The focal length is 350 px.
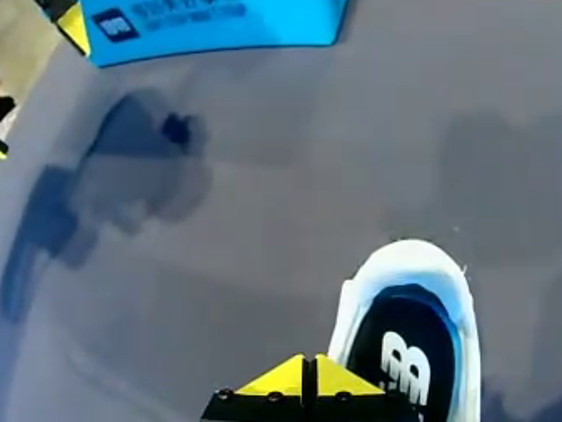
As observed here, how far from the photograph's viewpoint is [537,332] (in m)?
0.191

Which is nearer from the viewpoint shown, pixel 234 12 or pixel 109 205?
pixel 234 12

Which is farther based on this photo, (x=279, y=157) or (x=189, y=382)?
(x=279, y=157)

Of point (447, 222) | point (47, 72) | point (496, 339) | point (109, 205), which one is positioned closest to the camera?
point (496, 339)

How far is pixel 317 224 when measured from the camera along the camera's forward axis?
0.269 metres

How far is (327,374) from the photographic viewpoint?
9.1cm

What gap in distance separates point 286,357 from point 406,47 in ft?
0.989

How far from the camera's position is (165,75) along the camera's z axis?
0.389 metres

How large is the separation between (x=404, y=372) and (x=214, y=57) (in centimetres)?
36.6

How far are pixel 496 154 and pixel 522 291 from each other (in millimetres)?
112

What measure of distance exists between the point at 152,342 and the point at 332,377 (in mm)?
236

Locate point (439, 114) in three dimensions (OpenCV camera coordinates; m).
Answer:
(0.133, -0.084, 0.271)

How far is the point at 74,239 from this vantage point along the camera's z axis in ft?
1.141

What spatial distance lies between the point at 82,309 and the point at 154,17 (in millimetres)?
323

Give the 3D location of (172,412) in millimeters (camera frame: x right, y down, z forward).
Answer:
(-95, 166, 250)

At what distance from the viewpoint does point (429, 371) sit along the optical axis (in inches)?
5.69

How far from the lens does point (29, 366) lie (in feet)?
1.034

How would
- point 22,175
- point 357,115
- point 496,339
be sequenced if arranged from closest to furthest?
1. point 496,339
2. point 357,115
3. point 22,175

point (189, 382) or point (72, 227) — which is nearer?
point (189, 382)

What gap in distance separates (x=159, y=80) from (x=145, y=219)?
0.180 meters

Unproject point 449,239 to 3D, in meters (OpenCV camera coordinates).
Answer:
(0.122, 0.020, 0.235)

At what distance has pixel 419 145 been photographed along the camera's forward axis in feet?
0.874

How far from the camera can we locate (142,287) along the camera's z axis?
0.297 m
